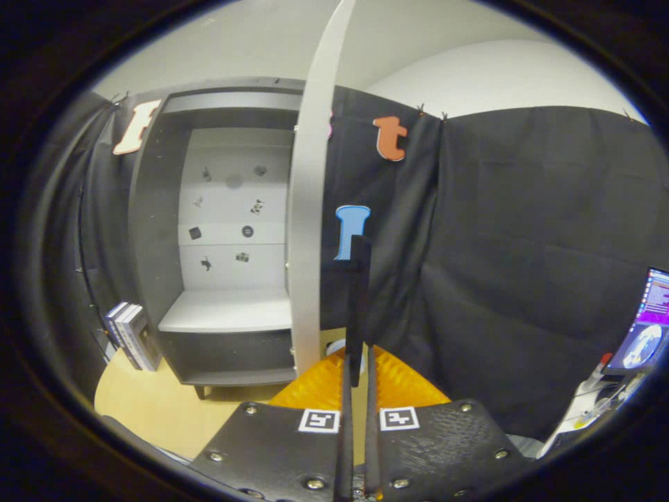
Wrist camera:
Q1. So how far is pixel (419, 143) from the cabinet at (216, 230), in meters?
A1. roughly 1.049 meters

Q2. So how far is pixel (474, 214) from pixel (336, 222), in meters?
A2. roughly 0.634 meters

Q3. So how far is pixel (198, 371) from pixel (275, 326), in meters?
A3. roughly 0.309 meters

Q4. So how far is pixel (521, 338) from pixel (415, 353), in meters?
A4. roughly 0.812 meters

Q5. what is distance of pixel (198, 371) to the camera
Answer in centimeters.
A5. roughly 46.6 centimeters

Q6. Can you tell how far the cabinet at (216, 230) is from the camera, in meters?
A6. roughly 0.657 meters

